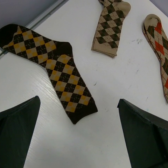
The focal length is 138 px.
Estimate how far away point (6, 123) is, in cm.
8.7
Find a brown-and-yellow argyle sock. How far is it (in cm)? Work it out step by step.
Position in the image: (55, 71)
Opposite edges: (14, 23), (97, 110)
Size in pixels = √((97 - 14)² + (110 - 23)²) = 120 px
Actual size ≈ 31.2 cm
Distance from the camera = focal length × actual size / size in pixels = 138 × 31.2 / 120 = 35.9 cm
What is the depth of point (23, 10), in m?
0.351
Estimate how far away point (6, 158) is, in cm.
8.8
